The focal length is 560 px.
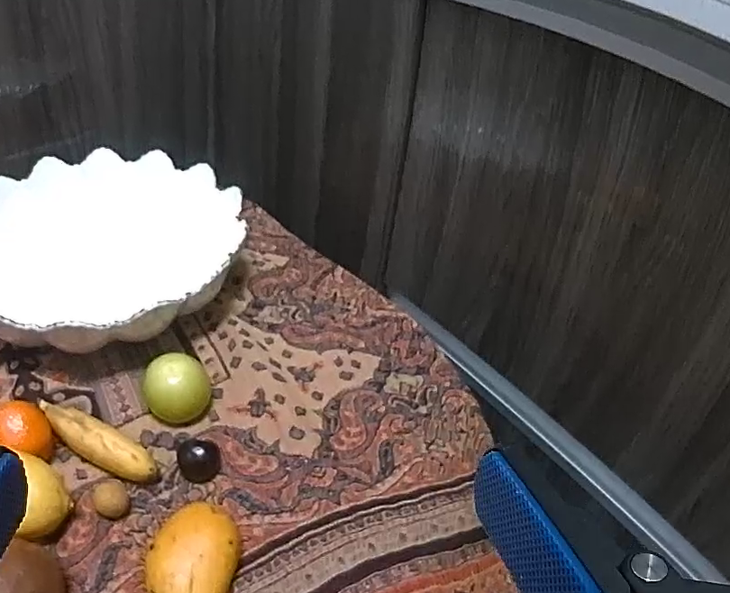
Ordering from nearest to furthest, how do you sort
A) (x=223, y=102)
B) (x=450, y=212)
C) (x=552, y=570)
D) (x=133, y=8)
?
(x=552, y=570), (x=450, y=212), (x=133, y=8), (x=223, y=102)

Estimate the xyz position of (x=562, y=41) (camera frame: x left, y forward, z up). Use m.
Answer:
(-0.152, 0.358, 0.180)

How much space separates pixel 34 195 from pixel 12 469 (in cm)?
50.0

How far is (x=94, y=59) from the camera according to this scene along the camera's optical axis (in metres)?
0.61

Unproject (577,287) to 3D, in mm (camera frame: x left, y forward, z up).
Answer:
(-172, 427, 6)

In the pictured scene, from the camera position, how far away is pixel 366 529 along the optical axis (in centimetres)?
32.4

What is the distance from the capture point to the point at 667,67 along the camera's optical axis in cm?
30.7

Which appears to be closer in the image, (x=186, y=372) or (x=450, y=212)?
(x=186, y=372)

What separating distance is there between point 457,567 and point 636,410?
0.667ft

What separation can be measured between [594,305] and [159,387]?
33.2cm

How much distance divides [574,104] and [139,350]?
1.263ft

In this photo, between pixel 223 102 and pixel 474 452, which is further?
pixel 223 102

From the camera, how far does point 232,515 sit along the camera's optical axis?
31.6 cm

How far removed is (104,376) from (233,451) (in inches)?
4.85

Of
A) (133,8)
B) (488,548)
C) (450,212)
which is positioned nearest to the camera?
(488,548)

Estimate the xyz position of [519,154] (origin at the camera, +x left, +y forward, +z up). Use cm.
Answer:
(-12.7, 42.6, 11.1)

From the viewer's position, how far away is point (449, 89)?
1.495 ft

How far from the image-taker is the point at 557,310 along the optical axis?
450 mm

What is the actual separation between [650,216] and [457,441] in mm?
211

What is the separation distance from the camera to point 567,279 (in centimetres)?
43.2

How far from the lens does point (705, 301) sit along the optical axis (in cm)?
34.1

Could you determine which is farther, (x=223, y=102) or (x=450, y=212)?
(x=223, y=102)

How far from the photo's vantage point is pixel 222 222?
49.7 centimetres
